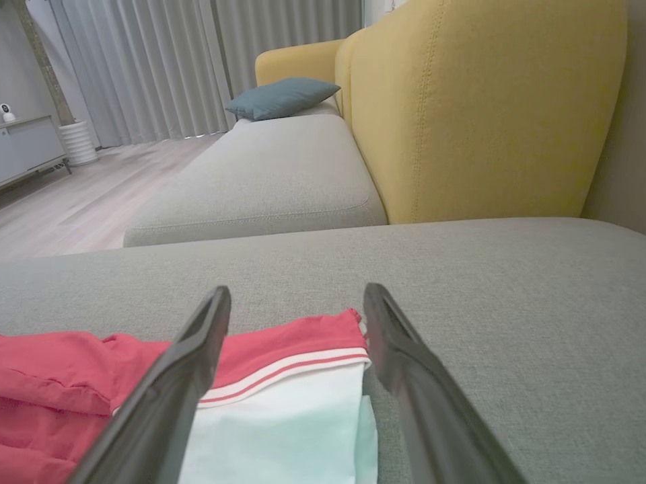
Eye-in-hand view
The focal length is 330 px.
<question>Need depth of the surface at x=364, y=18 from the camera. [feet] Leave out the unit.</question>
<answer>10.3</answer>
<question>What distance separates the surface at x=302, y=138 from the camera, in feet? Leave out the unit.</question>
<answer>3.6</answer>
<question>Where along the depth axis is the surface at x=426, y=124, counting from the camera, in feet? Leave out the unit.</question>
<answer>1.7</answer>
